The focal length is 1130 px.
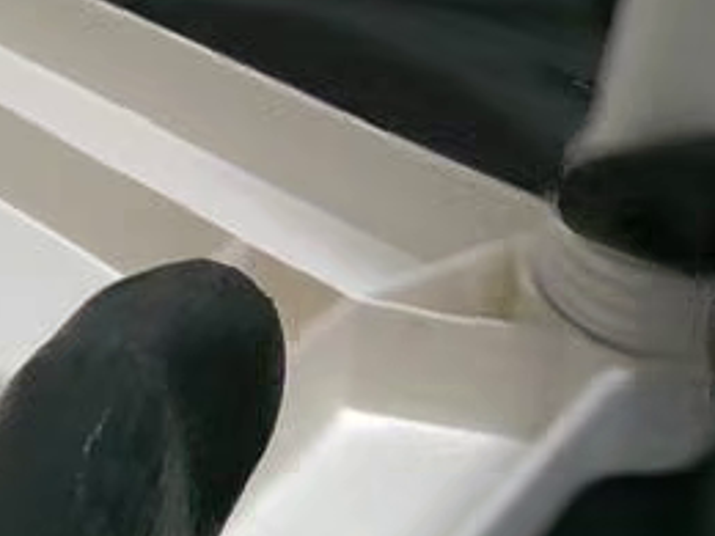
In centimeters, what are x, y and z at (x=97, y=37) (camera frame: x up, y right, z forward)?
(6.5, -7.3, 31.8)

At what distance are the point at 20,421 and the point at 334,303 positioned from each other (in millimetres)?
161

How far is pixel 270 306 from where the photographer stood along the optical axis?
9.9 centimetres

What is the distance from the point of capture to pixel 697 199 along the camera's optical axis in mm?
175

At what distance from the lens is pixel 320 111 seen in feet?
0.902

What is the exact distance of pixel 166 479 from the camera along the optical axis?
0.073 metres

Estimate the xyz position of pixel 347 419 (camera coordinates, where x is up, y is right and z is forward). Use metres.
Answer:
(-0.029, -0.002, 0.220)

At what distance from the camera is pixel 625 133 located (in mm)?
197

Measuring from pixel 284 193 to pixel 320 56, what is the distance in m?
0.059

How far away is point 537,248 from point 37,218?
0.406 feet

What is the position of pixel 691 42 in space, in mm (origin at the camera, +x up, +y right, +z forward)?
(37, 55, 183)

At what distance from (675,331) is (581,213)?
0.029m

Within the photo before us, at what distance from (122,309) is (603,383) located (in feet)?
0.436

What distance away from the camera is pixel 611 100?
20.0 centimetres

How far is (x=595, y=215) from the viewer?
187 millimetres

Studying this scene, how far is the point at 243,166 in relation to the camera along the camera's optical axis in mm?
293

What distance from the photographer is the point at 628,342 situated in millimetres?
200
